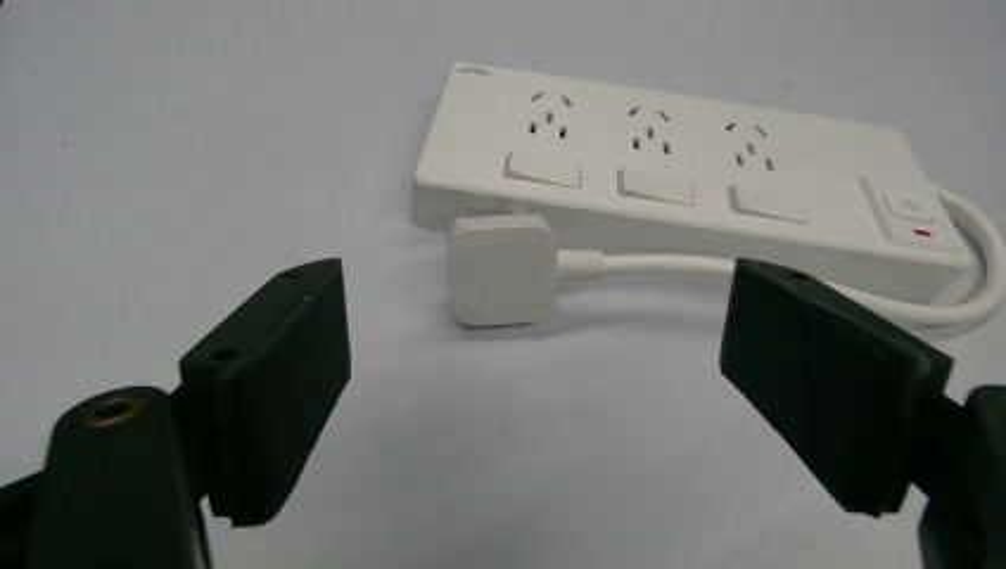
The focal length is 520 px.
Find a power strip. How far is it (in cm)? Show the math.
Location: (656, 171)
Opposite edges: (428, 142), (951, 222)
Apparent size = √((951 − 428)² + (222 − 142)²) = 529 px
True size ≈ 20.9 cm
Distance from the camera = focal length × true size ÷ apparent size = 520 × 20.9 ÷ 529 = 20.5 cm
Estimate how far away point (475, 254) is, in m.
0.169
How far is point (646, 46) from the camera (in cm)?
31.7
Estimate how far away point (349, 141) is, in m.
0.243
